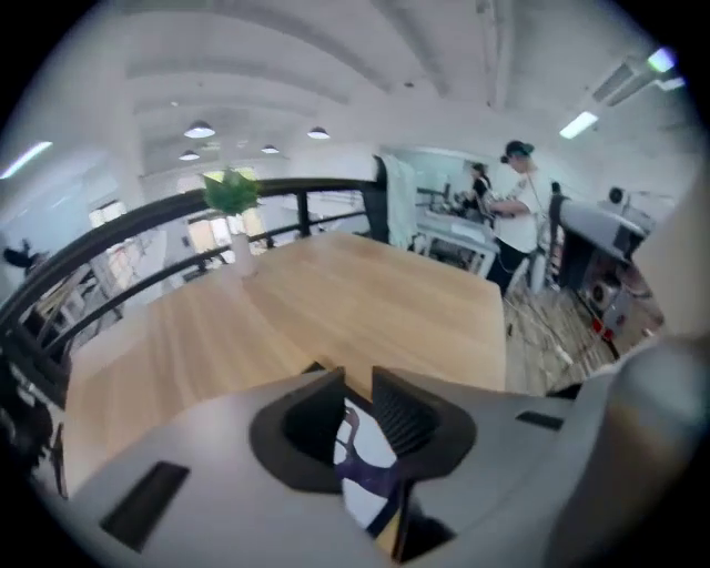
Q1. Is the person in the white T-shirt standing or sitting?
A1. Standing

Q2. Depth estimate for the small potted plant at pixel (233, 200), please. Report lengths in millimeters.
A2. 282 millimeters or so.

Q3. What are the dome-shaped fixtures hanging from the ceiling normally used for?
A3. Lighting the room

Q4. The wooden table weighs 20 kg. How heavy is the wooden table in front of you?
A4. 20 kg

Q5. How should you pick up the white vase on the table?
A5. Gently, keeping it upright

